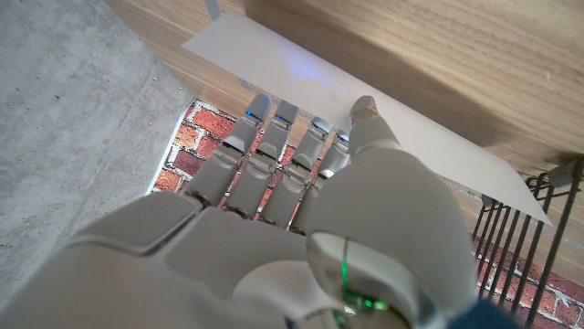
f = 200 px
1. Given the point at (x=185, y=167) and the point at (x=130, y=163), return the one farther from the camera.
point at (x=185, y=167)
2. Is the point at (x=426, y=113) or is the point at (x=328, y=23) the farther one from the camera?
point at (x=426, y=113)
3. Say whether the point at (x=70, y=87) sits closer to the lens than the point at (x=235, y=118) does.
yes
